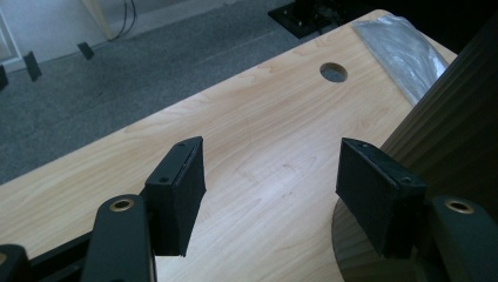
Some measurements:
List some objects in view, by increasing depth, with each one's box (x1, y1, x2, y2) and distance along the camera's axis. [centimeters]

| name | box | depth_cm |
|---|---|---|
| clear plastic bag | [352, 15, 449, 106] | 44.2 |
| black metal base | [268, 2, 331, 39] | 161.9 |

